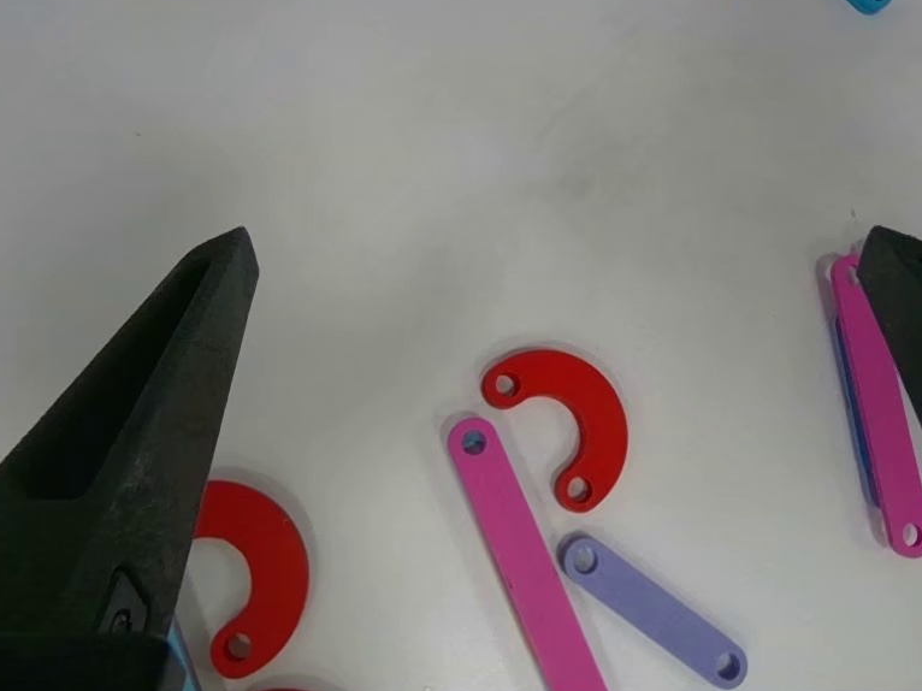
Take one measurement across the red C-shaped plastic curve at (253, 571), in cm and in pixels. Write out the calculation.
Physical size ≈ 6.2 cm
Endpoints: (242, 486), (266, 662)
Size in the image = √((266 - 242)² + (662 - 486)²) = 178 px
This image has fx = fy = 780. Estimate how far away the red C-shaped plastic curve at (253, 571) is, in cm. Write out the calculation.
Depth = focal length · physical size / size in the image = 780 · 6.2 / 178 = 27.2 cm
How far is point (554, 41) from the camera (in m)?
0.354
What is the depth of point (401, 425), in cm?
30.6
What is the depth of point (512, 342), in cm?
32.1
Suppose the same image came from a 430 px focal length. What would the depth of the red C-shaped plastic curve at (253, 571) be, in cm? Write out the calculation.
Depth = focal length · physical size / size in the image = 430 · 6.2 / 178 = 15.0 cm
